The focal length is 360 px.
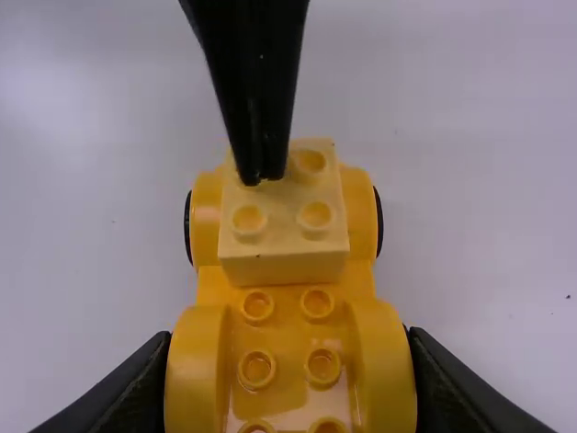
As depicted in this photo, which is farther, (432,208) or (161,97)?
(161,97)

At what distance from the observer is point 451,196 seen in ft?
0.47

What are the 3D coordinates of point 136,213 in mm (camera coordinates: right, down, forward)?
(-59, -1, 141)

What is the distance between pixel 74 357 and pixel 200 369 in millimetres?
59

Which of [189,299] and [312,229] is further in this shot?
[189,299]

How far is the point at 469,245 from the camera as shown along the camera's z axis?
0.13m

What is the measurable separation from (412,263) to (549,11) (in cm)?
22.9

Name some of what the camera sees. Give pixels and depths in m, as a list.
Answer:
- pale yellow block [285,201]: 0.089 m
- yellow car [288,286]: 0.094 m

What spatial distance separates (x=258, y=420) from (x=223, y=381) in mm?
11

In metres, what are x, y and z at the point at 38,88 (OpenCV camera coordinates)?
(-0.133, -0.068, 0.191)

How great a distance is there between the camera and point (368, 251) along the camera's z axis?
10.1 centimetres

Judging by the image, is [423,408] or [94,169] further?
[94,169]

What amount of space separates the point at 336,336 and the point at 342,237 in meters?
0.02

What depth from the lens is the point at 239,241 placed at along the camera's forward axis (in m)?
0.09

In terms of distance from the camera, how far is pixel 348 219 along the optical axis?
0.10 metres

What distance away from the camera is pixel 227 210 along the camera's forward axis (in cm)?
8.7

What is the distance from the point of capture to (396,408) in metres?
0.07

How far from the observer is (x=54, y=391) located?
0.10 m
